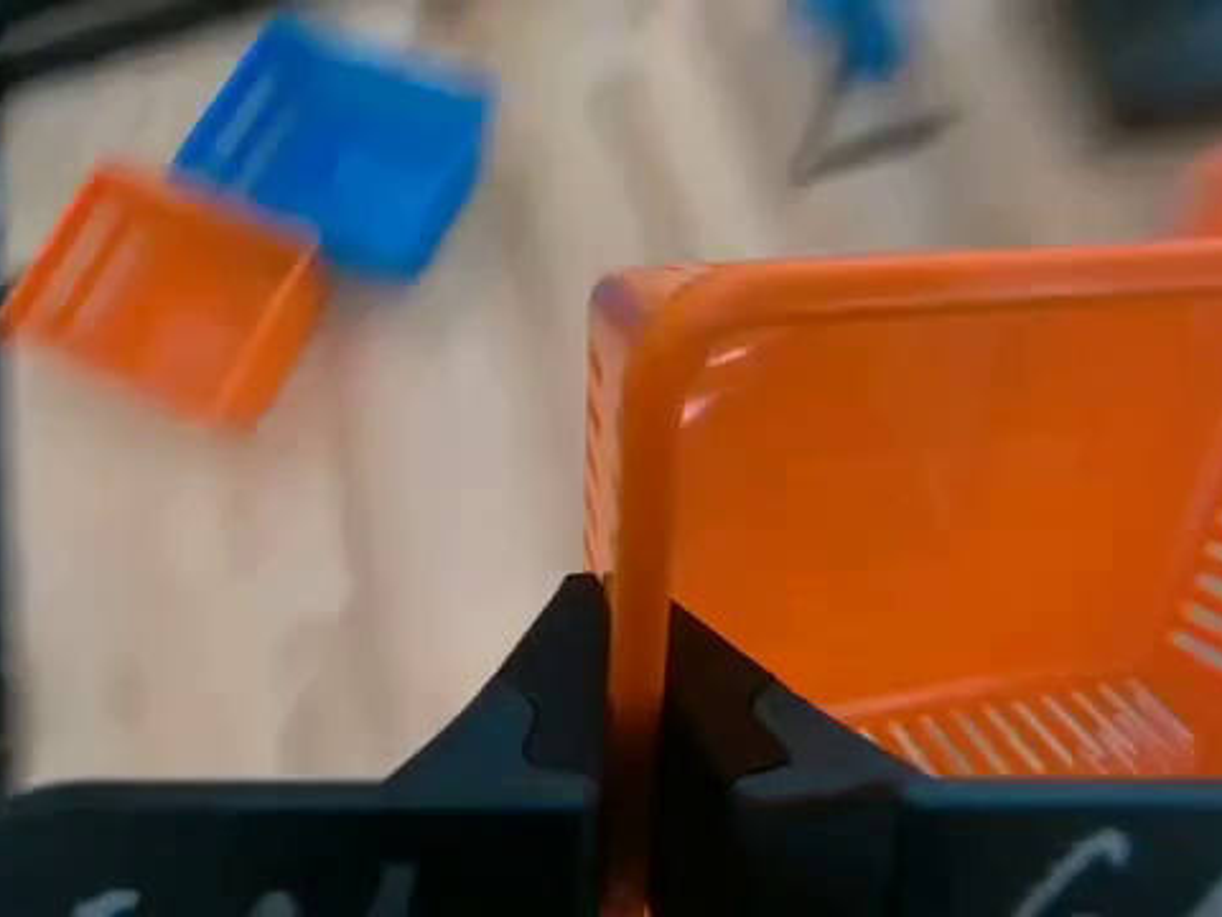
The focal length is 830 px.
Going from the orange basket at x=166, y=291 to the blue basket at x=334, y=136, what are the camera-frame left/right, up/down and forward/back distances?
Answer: 3.9 inches to the right / 4.0 inches up / 0.6 inches forward
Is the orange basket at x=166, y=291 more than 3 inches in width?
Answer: yes
